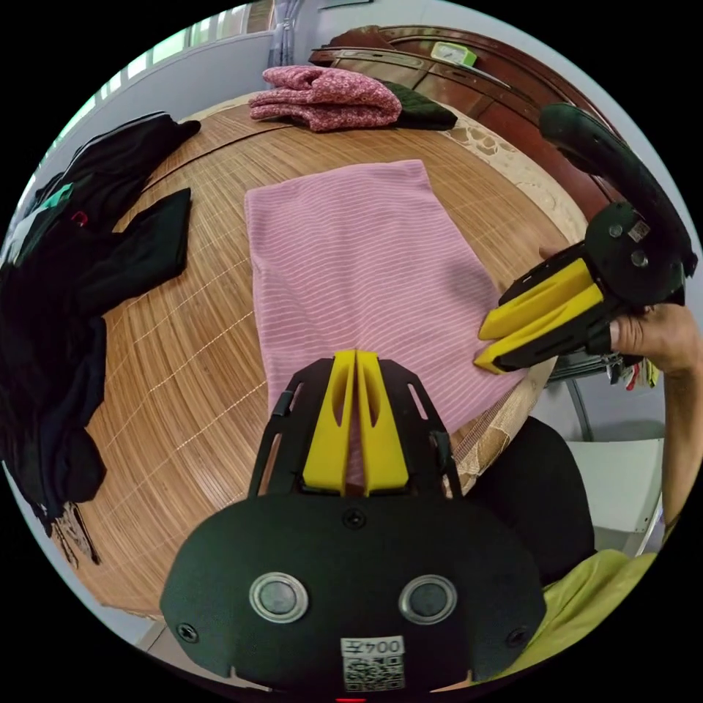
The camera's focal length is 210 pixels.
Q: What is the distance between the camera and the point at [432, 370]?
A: The distance from the camera to the point at [432, 370] comes out to 218 mm.
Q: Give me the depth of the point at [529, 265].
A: The distance between the lens and the point at [529, 265] is 339 mm.
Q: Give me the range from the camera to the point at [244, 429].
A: By my estimate, the point at [244, 429] is 209 mm from the camera.
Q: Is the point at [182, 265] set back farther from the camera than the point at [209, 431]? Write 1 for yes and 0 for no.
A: 1
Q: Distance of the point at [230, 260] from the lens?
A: The picture puts the point at [230, 260] at a depth of 255 mm.
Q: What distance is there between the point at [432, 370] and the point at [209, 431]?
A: distance from the point at [432, 370] to the point at [209, 431] is roughly 268 mm
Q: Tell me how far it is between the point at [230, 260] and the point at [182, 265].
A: The point at [230, 260] and the point at [182, 265] are 85 mm apart.
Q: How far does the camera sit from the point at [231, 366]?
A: The picture puts the point at [231, 366] at a depth of 223 mm.
